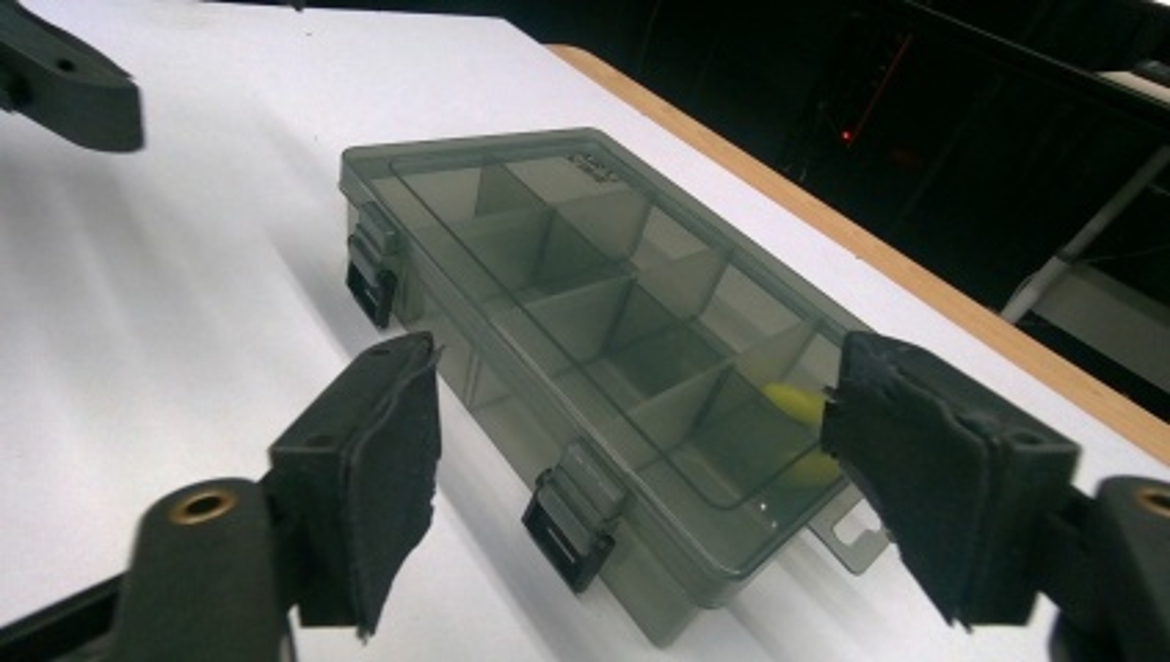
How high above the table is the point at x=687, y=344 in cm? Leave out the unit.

3.6

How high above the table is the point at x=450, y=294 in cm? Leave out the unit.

4.0

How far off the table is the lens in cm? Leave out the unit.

15.9

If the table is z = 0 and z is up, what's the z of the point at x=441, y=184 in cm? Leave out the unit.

2.9

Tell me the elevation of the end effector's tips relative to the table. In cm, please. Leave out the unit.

8.6

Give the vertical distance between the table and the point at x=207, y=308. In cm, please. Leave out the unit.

0.0

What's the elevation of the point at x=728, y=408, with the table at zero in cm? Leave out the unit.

2.7

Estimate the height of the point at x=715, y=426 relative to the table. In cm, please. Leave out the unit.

1.5

